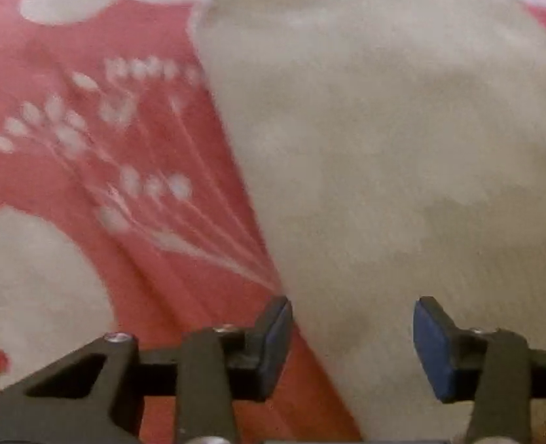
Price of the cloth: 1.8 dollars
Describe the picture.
A dark two-fingered gripper is held over a plain beige cloth lying on a red fabric with a pale plant pattern.
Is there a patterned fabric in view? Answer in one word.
Yes
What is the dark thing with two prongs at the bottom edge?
It is a gripper with two fingers.
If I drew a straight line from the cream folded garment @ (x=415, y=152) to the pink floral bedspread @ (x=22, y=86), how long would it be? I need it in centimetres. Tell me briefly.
Roughly 23.6 cm.
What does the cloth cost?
The cloth costs 1.8 dollars.
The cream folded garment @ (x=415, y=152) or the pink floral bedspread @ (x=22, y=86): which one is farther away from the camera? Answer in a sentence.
The pink floral bedspread is the farther one.
